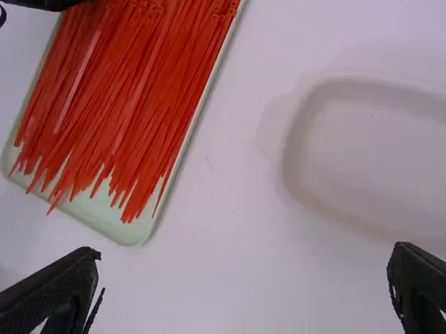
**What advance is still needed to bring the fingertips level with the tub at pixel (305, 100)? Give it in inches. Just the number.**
8.3

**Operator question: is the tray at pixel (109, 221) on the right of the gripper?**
No.

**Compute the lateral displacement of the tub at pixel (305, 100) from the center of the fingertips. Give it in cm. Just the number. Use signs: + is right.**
+5.7

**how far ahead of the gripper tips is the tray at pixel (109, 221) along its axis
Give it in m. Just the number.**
0.225

